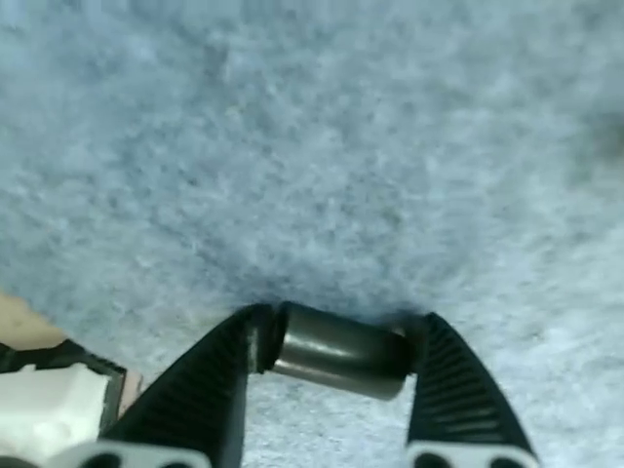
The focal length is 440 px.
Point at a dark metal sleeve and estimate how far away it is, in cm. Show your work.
Location: (328, 350)
Endpoints: (331, 386), (349, 320)
Apparent span = √((349 - 331)² + (386 - 320)²) = 68 px
Physical span ≈ 1.8 cm
Depth = focal length · physical span / apparent span = 440 · 1.8 / 68 = 11.6 cm
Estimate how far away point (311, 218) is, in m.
0.09
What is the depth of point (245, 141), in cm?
8.2
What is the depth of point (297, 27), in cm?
6.9
